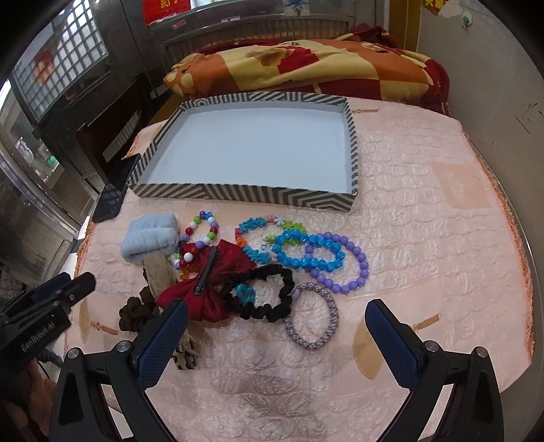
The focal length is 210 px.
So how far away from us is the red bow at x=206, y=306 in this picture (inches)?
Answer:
6.9 in.
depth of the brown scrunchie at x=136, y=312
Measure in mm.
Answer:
182 mm.
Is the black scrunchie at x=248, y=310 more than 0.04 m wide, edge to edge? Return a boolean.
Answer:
True
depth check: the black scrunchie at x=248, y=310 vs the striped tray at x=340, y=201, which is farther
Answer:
The striped tray.
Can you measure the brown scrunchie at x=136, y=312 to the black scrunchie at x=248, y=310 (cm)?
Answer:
12.6 cm.
